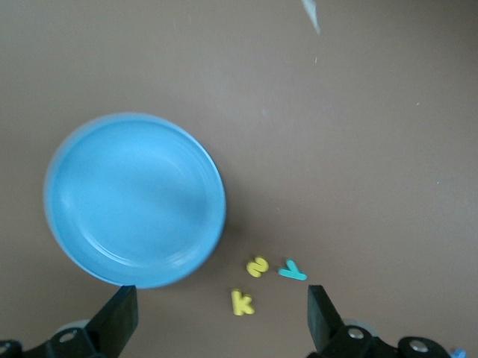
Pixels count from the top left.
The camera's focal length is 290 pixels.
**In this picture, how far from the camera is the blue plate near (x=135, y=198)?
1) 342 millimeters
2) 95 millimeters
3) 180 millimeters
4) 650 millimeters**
1) 342 millimeters

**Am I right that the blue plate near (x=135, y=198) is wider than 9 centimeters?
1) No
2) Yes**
2) Yes

